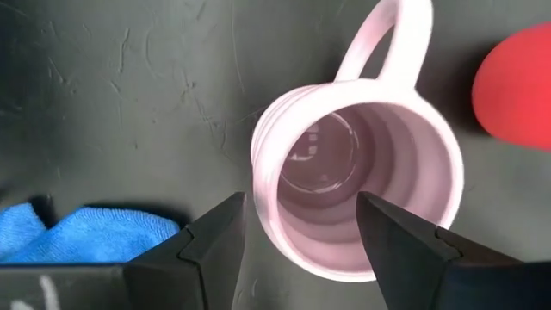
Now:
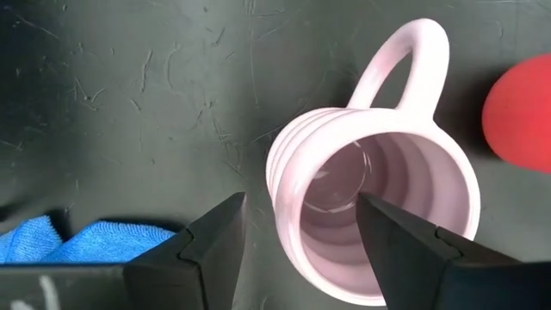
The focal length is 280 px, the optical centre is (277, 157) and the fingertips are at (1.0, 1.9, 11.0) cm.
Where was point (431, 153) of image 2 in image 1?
[415, 126]
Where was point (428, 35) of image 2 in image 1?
[410, 1]
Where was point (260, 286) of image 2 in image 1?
[251, 268]
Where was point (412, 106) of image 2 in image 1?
[394, 75]
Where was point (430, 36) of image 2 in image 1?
[413, 2]
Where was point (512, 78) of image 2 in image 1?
[504, 51]
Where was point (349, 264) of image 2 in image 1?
[336, 243]
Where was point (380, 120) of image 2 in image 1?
[360, 90]
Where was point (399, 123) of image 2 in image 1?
[380, 93]
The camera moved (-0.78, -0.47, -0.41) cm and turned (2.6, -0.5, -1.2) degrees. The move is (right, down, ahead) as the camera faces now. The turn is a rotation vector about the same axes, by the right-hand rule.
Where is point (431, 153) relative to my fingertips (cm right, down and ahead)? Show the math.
Match in image 1: (415, 126)
Lens distortion: small
Without the rotation = (415, 126) rotated by (-2.6, 0.5, 1.2) degrees = (418, 142)
Parallax in x = 418 − 431 = -13 px
Pixels from centre = 418 − 277 = 141 px
Depth = (focal length × move right − pixels from centre × move ahead) / parallax = (280 × (-0.78) − 141 × (-0.41)) / (-13) = (-218.4 − (-57.81)) / (-13) = -160.59 / (-13) = 12.4 cm
Right of the camera = (x − centre x) × depth / focal length = (431 − 277) × 12.4 / 280 = 6.8 cm
Down from the camera = (y − centre y) × depth / focal length = (153 − 157) × 12.4 / 280 = -0.2 cm
Offset = (right, down, depth) − fingertips = (6.8, -0.2, 12.4) − (1.0, 1.9, 11.0) = (5.8, -2.1, 1.4) cm
Between the fingers? no
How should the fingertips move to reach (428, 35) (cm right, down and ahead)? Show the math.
Match in image 1: (410, 1)
Lens distortion: small
Without the rotation = (410, 1) rotated by (-2.6, 0.5, 1.2) degrees = (413, 19)
Parallax in y = 19 − 35 = -16 px
Pixels from centre = 19 − 157 = -138 px
Depth = (focal length × move down − pixels from centre × move ahead) / parallax = (280 × (-0.47) − (-138) × (-0.41)) / (-16) = (-131.6 − 56.58) / (-16) = -188.18 / (-16) = 11.8 cm
Right of the camera = (x − centre x) × depth / focal length = (428 − 277) × 11.8 / 280 = 6.4 cm
Down from the camera = (y − centre y) × depth / focal length = (35 − 157) × 11.8 / 280 = -5.1 cm
Offset = (right, down, depth) − fingertips = (6.4, -5.1, 11.8) − (1.0, 1.9, 11.0) = (5.4, -7.0, 0.8) cm
Between the fingers? no
